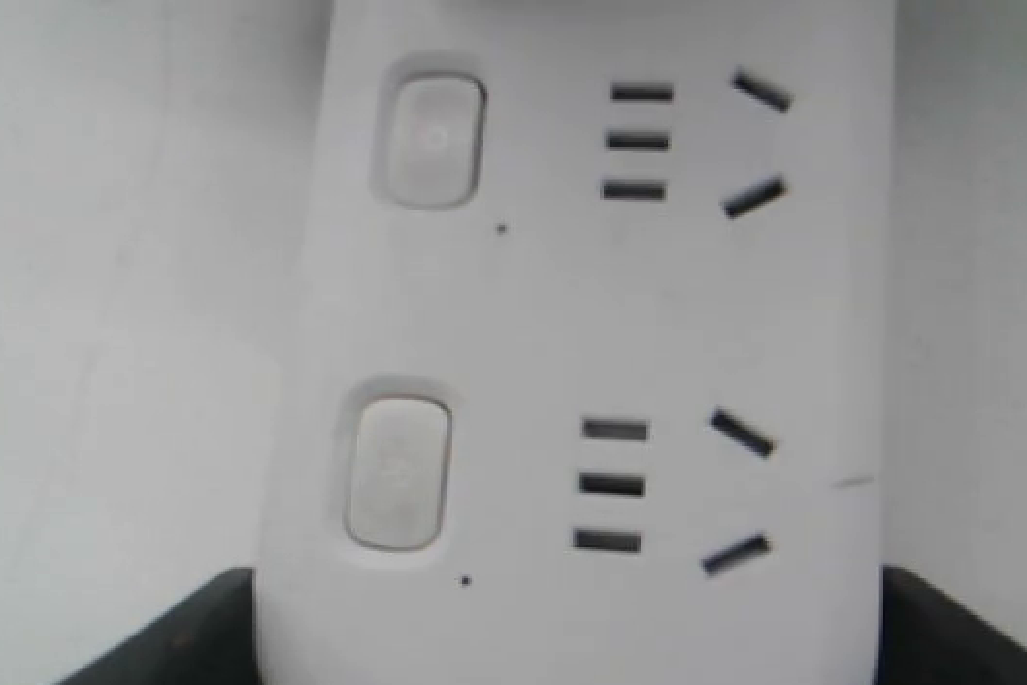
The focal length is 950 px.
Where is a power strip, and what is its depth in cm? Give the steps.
Pixel: (569, 552)
Edge pixels: (287, 385), (879, 400)
Span in the image = √((879 − 287)² + (400 − 385)²) = 592 px
Actual span ≈ 6.8 cm
Distance = focal length × actual span ÷ span in the image = 950 × 6.8 ÷ 592 = 10.9 cm
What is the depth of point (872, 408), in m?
0.107
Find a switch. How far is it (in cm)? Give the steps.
Pixel: (397, 495)
Edge pixels: (390, 550), (407, 397)
Span in the image = √((407 − 390)² + (550 − 397)²) = 154 px
Actual span ≈ 1.8 cm
Distance = focal length × actual span ÷ span in the image = 950 × 1.8 ÷ 154 = 11.1 cm
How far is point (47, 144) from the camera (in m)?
0.158
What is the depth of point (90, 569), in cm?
14.3
